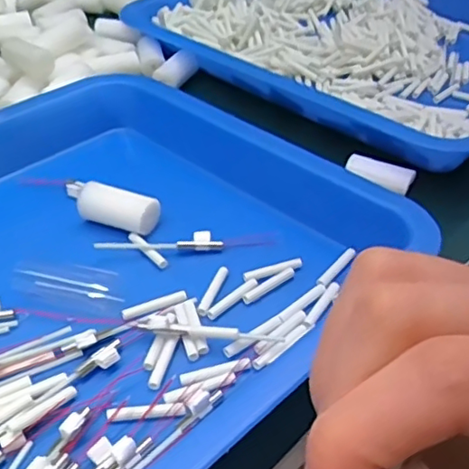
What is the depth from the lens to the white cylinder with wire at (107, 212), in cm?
31.7
